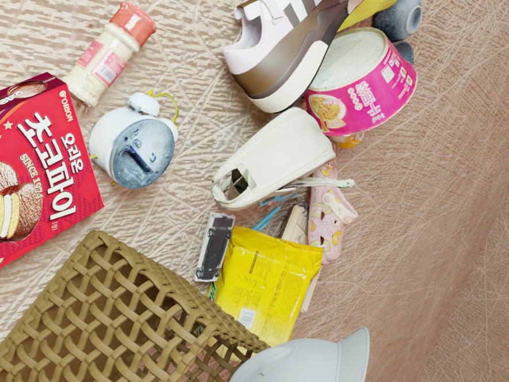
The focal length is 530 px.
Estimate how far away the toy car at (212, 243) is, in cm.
79.4
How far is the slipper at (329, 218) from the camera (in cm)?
95.0
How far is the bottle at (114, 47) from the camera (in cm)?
52.0
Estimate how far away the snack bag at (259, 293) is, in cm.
84.9
